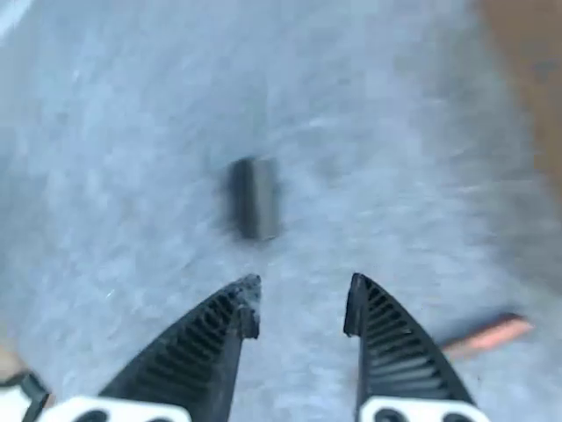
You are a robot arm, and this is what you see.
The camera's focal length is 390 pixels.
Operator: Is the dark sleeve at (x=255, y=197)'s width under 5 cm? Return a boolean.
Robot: True
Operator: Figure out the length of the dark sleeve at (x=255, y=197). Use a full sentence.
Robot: From one end to the other, the dark sleeve at (x=255, y=197) is roughly 3.5 cm.
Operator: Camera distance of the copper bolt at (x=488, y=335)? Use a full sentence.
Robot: The camera is separated from the copper bolt at (x=488, y=335) by 17.0 cm.
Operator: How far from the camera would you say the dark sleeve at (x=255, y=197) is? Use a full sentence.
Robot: The camera sees the dark sleeve at (x=255, y=197) at a depth of 16.0 cm.
